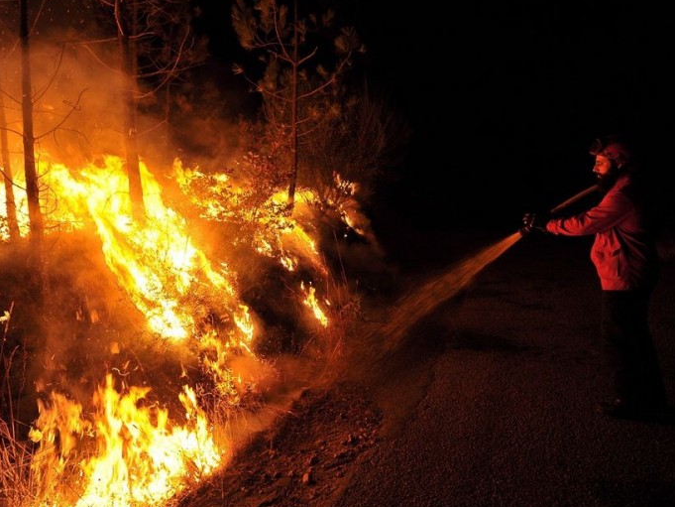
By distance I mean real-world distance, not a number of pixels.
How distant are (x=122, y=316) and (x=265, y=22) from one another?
19.9 ft

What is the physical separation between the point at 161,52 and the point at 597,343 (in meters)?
9.97

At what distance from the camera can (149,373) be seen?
4.86 metres

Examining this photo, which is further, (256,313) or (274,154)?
(274,154)

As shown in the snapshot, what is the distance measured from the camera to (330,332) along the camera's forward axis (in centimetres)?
622

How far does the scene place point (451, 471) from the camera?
346cm

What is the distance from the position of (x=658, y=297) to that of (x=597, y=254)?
4.40 m

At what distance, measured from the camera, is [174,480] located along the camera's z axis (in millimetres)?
3629

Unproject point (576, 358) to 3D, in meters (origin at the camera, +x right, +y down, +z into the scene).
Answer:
(2.71, 1.20, 5.42)

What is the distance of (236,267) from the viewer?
22.2ft

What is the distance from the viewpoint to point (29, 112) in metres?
4.92

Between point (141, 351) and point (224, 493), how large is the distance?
2172 millimetres

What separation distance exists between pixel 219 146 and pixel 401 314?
246 inches

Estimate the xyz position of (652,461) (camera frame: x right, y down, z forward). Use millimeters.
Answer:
(2314, 1531, 3528)

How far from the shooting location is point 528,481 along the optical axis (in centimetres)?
334

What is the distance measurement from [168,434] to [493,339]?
4073mm

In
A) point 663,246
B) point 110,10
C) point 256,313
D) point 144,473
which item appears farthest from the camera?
point 663,246

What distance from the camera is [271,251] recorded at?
7.64 meters

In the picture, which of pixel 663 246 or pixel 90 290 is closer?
pixel 90 290

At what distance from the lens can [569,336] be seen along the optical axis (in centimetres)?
612

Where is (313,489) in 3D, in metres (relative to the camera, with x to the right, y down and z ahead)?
(-0.18, 1.73, 3.41)

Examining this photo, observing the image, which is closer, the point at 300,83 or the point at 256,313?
the point at 256,313

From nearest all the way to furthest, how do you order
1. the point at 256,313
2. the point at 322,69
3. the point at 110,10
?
the point at 256,313, the point at 110,10, the point at 322,69
